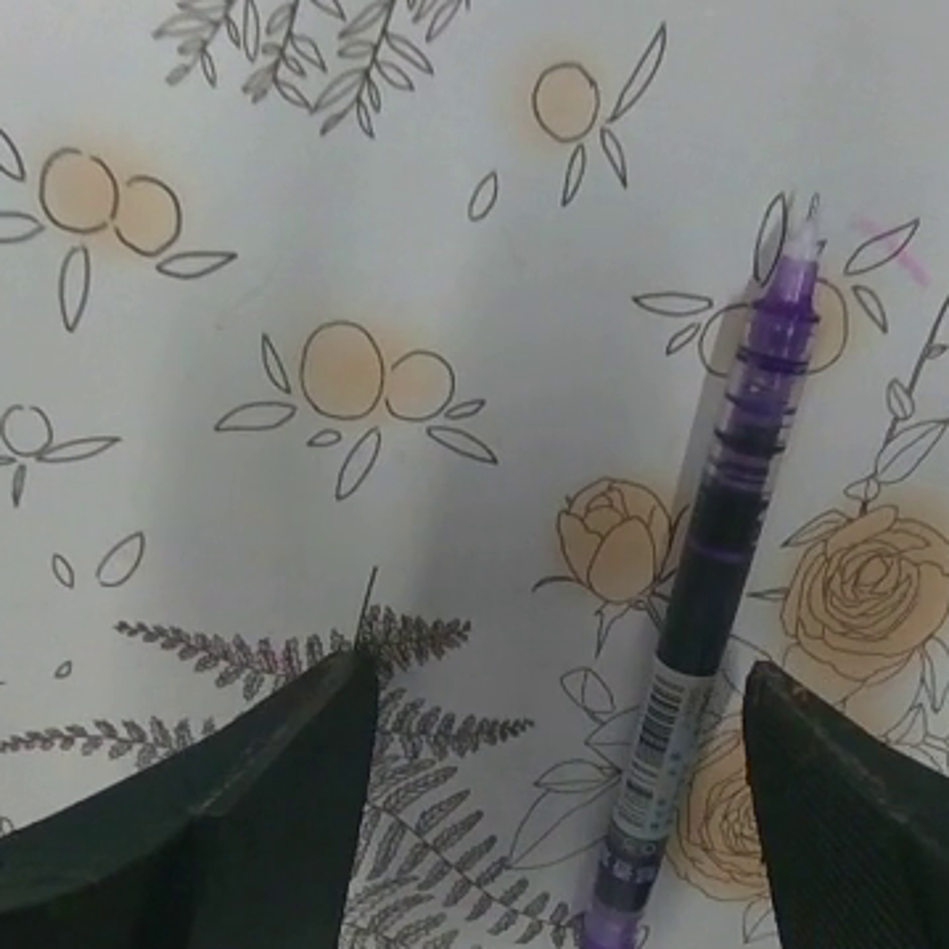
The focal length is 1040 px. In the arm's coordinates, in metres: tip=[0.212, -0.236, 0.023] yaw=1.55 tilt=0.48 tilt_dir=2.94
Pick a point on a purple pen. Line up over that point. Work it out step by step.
Purple pen: at (712, 604)
Where the gripper would land: (548, 660)
Offset right in the image ≈ 0.022 m
Offset up in the image ≈ 0.012 m
Image right, in the arm's axes = (cos(yaw), sin(yaw)) = (cos(1.55), sin(1.55)) = (0.021, 1.000)
Image up, in the arm's axes = (-sin(yaw), cos(yaw)) = (-1.000, 0.021)
Move = offset right × image right + offset up × image up = 0.022 × (0.021, 1.000) + 0.012 × (-1.000, 0.021) = (-0.012, 0.022) m
Goal = tip + move = (0.212, -0.236) + (-0.012, 0.022) = (0.200, -0.214) m
Length of the move = √((-0.012)² + 0.022²) = 0.025 m
Lined up before the move (within 0.02 m)? 0.025 ≥ 0.02, so no
